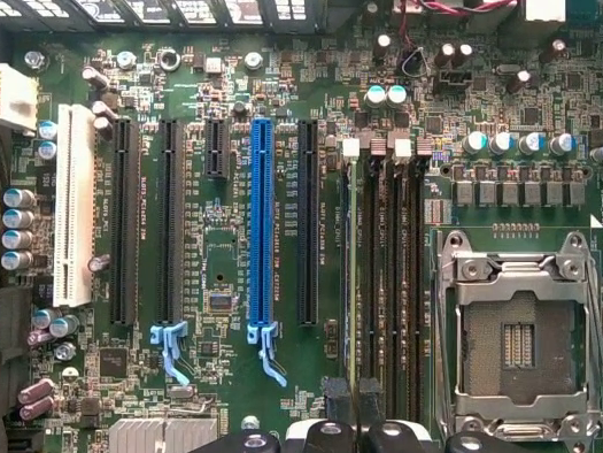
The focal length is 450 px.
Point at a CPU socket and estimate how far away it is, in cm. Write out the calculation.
Location: (519, 338)
Endpoints: (435, 342), (592, 345)
Span in pixels = sqrt((592 - 435)^2 + (345 - 342)^2) = 157 px
Physical span ≈ 7.2 cm
Depth = focal length * physical span / span in pixels = 450 * 7.2 / 157 = 20.6 cm
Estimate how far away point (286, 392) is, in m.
0.203
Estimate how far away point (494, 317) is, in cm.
20.4
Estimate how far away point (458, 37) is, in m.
0.210
